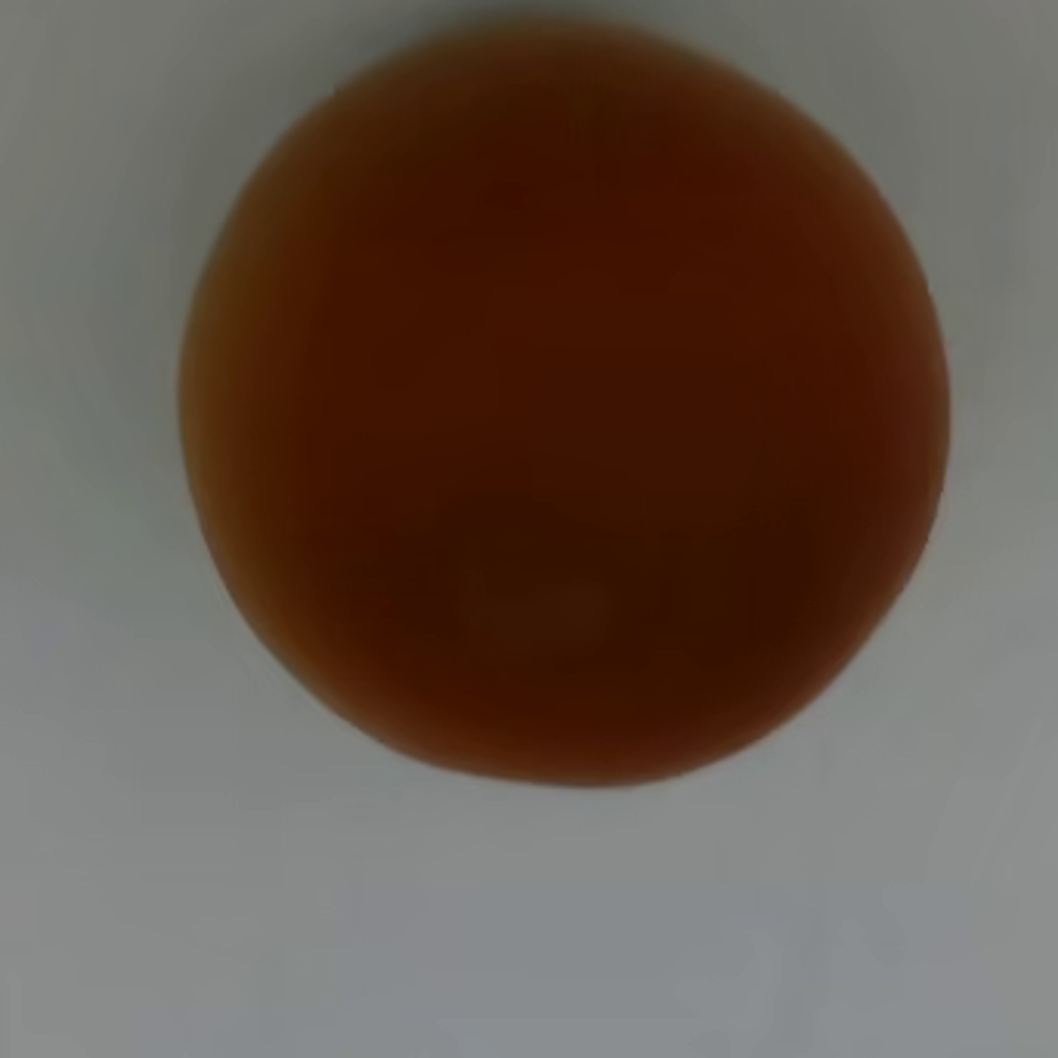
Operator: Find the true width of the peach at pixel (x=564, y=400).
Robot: 64 millimeters
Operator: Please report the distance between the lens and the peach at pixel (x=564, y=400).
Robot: 140 millimeters
